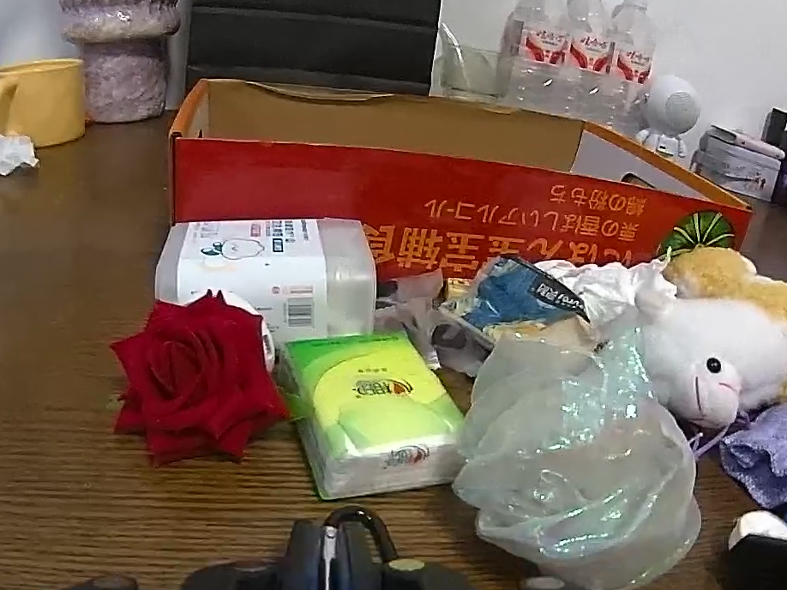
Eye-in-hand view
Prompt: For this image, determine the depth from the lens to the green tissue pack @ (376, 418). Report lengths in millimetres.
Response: 202

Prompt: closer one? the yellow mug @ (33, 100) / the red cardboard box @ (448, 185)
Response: red cardboard box

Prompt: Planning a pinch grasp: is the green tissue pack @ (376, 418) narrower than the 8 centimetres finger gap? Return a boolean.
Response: true

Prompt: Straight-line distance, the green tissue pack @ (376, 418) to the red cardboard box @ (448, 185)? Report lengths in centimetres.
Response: 14.3

